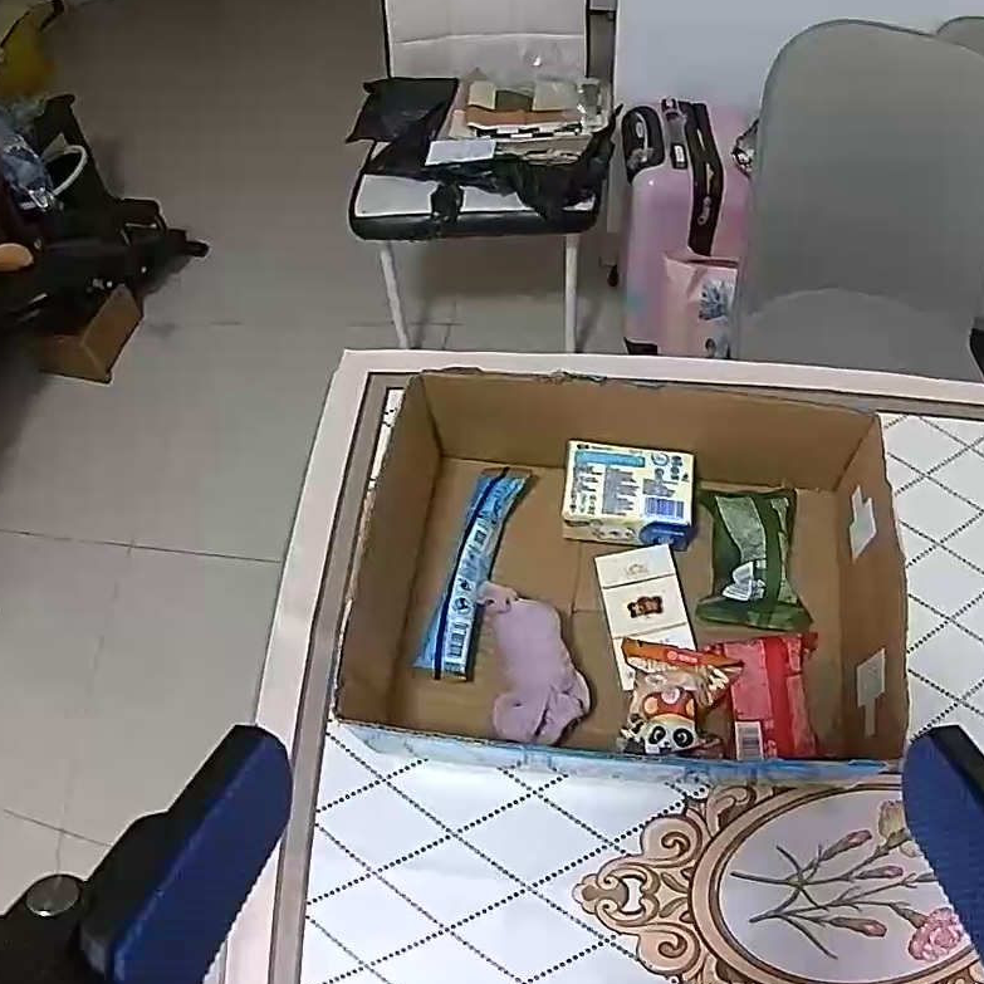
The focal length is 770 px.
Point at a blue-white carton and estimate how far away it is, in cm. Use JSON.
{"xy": [627, 488], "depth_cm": 55.8}
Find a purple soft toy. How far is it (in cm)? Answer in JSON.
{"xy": [537, 662], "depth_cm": 49.9}
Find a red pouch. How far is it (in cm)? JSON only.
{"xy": [762, 694], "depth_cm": 49.8}
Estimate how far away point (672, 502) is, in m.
0.557
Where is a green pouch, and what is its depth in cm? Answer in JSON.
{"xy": [748, 559], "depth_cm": 53.7}
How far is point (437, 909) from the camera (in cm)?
45.8
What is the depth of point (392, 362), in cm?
68.2
